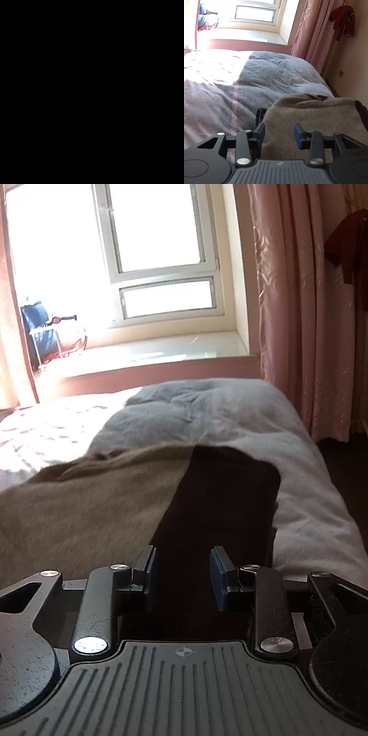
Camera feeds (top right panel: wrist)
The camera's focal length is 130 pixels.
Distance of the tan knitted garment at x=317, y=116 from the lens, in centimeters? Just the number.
23.7

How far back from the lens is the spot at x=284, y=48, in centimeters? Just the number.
153.6

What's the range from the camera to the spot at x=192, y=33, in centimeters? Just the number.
105.7

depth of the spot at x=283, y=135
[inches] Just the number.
7.6

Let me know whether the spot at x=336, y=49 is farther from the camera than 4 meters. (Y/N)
N.

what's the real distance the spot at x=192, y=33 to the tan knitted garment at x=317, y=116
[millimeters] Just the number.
1478

